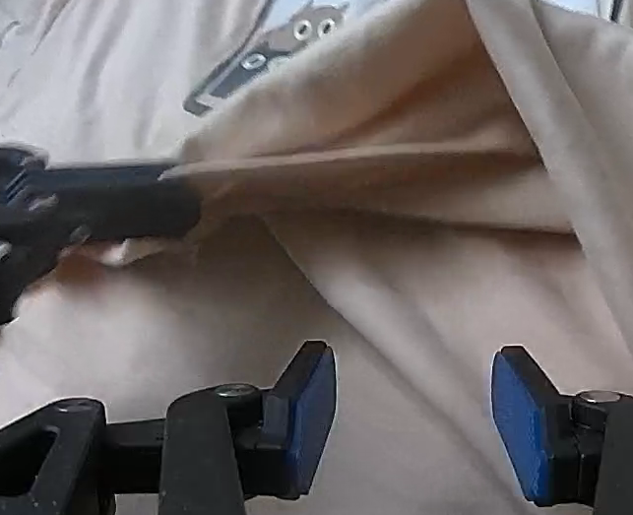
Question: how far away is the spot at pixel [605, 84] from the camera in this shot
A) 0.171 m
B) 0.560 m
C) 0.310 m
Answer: A

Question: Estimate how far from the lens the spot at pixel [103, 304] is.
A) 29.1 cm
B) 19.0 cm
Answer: A

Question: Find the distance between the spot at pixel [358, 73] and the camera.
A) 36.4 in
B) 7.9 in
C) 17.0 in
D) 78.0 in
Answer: B

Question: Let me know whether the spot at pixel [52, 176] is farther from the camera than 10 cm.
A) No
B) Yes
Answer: B

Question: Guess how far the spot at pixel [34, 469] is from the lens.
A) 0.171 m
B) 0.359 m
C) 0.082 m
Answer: C

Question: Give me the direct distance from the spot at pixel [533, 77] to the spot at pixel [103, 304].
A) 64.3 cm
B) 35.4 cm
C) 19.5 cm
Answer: C

